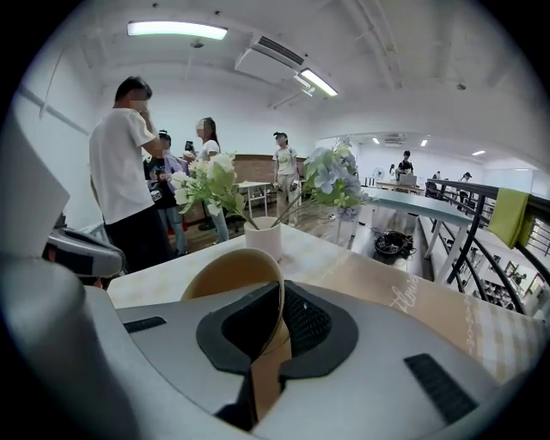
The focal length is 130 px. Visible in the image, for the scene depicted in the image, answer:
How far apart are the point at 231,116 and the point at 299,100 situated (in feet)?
6.508

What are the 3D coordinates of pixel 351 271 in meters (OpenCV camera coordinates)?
(0.150, 0.110, 0.246)

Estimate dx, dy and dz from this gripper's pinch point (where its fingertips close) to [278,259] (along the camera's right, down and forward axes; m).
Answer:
(0.000, 0.036, 0.179)

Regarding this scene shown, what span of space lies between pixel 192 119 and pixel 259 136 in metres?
1.541

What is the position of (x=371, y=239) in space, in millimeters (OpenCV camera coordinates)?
(1355, 299, 1713)

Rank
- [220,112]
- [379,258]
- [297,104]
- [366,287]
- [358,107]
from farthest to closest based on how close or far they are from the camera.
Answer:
[297,104], [358,107], [220,112], [379,258], [366,287]

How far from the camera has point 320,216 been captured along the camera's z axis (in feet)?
9.119

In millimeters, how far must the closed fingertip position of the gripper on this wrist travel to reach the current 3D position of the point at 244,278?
49

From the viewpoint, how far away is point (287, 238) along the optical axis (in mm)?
393

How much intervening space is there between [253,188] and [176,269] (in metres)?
2.258

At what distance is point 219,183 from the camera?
266 millimetres

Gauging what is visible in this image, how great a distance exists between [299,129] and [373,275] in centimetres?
434.9

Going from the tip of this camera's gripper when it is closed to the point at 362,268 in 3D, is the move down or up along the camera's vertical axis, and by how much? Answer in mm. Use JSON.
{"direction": "down", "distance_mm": 55}

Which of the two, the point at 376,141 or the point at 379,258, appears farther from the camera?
the point at 376,141

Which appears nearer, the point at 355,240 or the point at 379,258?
the point at 379,258

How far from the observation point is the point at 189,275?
0.789ft

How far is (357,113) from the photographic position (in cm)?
264.0

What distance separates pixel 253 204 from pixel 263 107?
8.162ft

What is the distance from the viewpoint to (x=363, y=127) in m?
2.739

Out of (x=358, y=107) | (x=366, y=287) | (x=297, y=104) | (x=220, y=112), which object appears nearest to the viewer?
(x=366, y=287)

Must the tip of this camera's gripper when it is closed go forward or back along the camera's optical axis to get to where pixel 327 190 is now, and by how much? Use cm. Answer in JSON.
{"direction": "forward", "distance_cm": 6.8}

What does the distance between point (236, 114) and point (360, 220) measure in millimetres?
3500

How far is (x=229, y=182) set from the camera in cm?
27.7

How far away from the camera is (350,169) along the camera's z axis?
0.194 meters

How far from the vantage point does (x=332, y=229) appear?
2.135 metres

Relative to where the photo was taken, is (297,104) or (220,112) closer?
(220,112)

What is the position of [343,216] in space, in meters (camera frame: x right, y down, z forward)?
(0.099, -0.004, 0.195)
